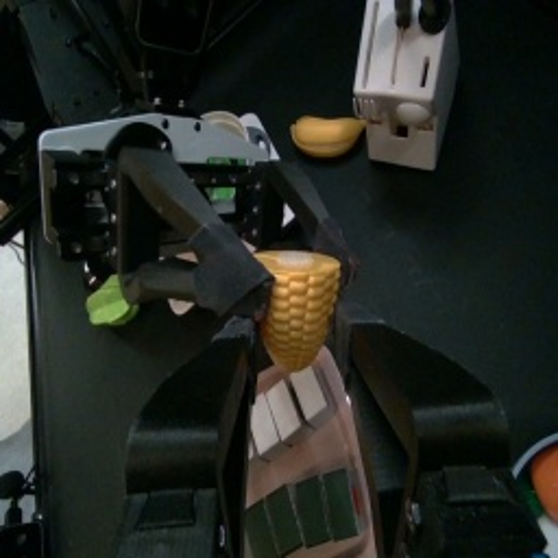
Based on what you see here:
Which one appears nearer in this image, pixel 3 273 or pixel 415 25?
pixel 415 25

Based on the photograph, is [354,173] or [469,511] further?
[354,173]

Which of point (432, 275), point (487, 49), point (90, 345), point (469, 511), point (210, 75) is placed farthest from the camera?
point (210, 75)

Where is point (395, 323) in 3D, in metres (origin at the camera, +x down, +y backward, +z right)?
(0.026, -0.322, 0.109)

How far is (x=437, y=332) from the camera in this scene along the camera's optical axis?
12.04 inches

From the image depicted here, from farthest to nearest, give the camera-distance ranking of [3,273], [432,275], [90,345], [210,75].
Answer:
[3,273] → [210,75] → [90,345] → [432,275]

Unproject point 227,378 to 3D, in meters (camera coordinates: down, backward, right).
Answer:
(0.018, -0.090, -0.014)

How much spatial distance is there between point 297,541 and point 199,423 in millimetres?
237

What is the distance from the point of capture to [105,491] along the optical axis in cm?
38.1

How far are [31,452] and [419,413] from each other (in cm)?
52.4

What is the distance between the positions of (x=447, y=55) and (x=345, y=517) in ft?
0.997

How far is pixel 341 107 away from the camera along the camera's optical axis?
1.394 feet

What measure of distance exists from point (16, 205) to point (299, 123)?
1.748 feet

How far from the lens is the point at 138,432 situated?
0.239 feet

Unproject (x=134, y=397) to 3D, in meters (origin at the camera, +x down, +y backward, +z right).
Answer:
(0.099, -0.405, -0.173)

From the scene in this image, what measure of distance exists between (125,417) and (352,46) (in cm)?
45.1

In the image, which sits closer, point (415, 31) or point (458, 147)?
point (415, 31)

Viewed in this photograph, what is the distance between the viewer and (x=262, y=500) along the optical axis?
290 millimetres

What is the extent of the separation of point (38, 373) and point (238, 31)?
0.493 metres

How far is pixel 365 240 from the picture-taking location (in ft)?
1.177

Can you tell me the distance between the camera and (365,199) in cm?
37.4

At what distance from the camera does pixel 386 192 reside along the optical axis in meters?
0.366

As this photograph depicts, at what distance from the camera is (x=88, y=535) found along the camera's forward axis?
37.3 centimetres
